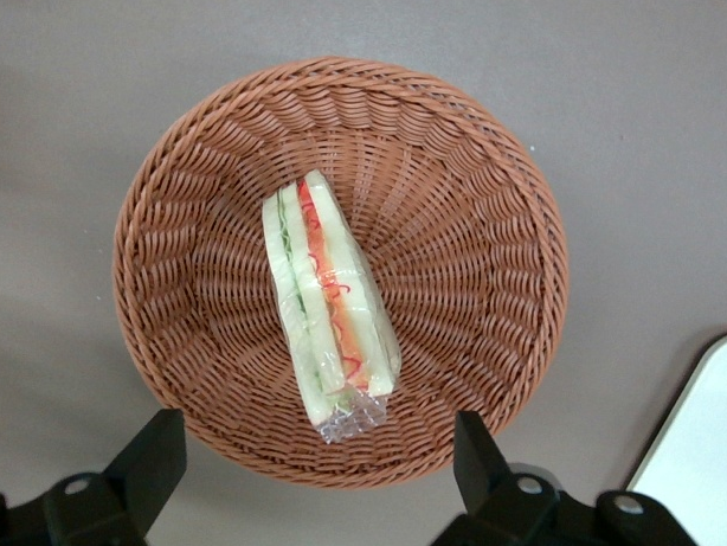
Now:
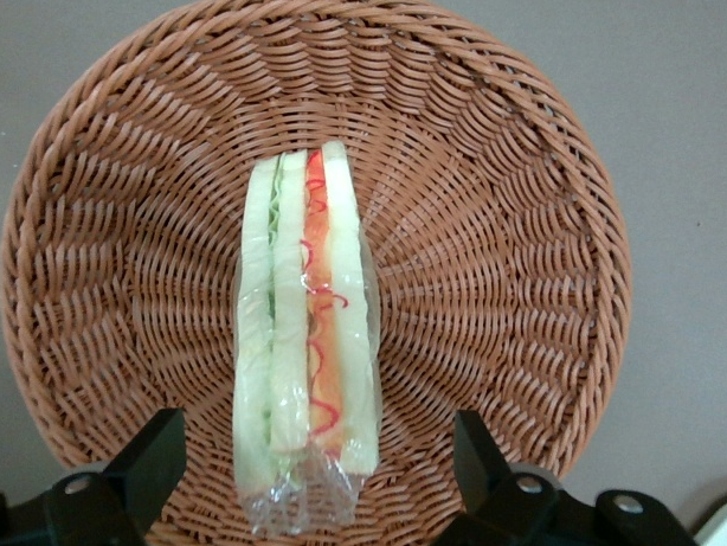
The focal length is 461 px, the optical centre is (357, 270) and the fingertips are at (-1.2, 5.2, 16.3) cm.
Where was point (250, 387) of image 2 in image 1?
[301, 360]
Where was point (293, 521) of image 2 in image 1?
[347, 430]
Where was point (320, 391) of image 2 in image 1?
[345, 351]
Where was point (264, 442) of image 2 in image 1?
[319, 391]
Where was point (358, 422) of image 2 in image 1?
[373, 363]
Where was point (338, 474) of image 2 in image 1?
[368, 398]
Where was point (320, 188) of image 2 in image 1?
[312, 210]
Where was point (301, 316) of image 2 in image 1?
[322, 306]
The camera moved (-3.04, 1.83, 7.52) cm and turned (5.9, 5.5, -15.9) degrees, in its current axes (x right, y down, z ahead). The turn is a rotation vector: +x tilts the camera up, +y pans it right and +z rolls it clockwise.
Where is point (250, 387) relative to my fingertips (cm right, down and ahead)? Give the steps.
Match in image 1: (301, 360)
Lens distortion: small
Corrected for the turn = (301, 360) rotated by (-5.9, -5.5, 15.9) degrees = (224, 386)
Shift in x = 224 − 250 = -26 px
Pixels from centre = 224 − 357 = -133 px
Depth = (focal length × move right − pixels from centre × move ahead) ÷ shift = (461 × (-3.04) − (-133) × 7.52) ÷ (-26) = (-1401.44 − (-1000.16)) ÷ (-26) = -401.28 ÷ (-26) = 15.4 cm
Right of the camera = (x − centre x) × depth ÷ focal length = (250 − 357) × 15.4 ÷ 461 = -3.6 cm
Down from the camera = (y − centre y) × depth ÷ focal length = (387 − 270) × 15.4 ÷ 461 = 3.9 cm
Offset = (right, down, depth) − fingertips = (-3.6, 3.9, 15.4) − (-1.2, 5.2, 16.3) = (-2.4, -1.3, -0.9) cm
Between the fingers? maybe
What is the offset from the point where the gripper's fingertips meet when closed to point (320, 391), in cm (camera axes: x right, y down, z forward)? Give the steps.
Match in image 1: (345, 351)
Lens distortion: small
Corrected for the turn = (345, 351) rotated by (-5.9, -5.5, 15.9) degrees = (271, 389)
Shift in x = 271 − 320 = -49 px
Pixels from centre = 271 − 357 = -86 px
Depth = (focal length × move right − pixels from centre × move ahead) ÷ shift = (461 × (-3.04) − (-86) × 7.52) ÷ (-49) = (-1401.44 − (-646.72)) ÷ (-49) = -754.72 ÷ (-49) = 15.4 cm
Right of the camera = (x − centre x) × depth ÷ focal length = (320 − 357) × 15.4 ÷ 461 = -1.2 cm
Down from the camera = (y − centre y) × depth ÷ focal length = (391 − 270) × 15.4 ÷ 461 = 4.0 cm
Offset = (right, down, depth) − fingertips = (-1.2, 4.0, 15.4) − (-1.2, 5.2, 16.3) = (0.0, -1.2, -0.9) cm
Between the fingers? maybe
